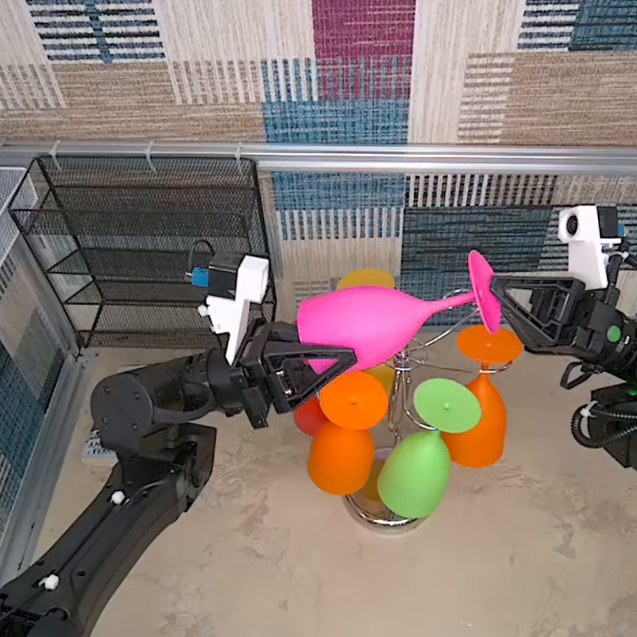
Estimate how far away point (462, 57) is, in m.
0.881
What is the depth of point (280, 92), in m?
0.912
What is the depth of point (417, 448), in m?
0.750
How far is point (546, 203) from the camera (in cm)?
108.0
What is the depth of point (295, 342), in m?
0.584
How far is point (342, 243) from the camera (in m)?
1.131
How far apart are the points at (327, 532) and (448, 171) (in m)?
0.598
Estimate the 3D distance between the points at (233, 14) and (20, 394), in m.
0.694
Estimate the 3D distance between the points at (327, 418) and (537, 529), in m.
0.460
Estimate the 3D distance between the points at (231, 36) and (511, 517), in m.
0.787
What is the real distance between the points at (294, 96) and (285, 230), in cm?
24.0
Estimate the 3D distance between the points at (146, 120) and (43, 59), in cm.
14.5
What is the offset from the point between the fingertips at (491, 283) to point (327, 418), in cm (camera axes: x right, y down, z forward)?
-15.5, 12.7, 8.9
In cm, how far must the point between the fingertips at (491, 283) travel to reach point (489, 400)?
23.3
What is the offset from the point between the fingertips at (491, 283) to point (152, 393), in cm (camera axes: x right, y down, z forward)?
-29.2, 10.1, -6.5
